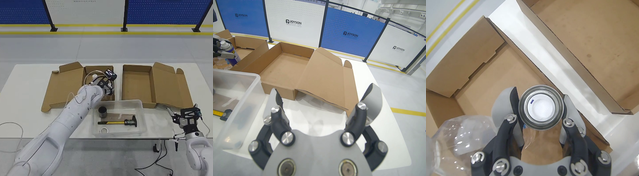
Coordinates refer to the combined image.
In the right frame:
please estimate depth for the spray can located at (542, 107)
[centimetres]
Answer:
~9.7 centimetres
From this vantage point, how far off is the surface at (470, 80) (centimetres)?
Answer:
~28.4 centimetres
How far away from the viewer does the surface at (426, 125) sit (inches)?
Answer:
~9.1 inches
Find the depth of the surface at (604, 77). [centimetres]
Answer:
~19.7 centimetres
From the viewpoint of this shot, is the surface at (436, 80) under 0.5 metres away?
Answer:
yes
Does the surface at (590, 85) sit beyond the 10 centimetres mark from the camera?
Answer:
yes
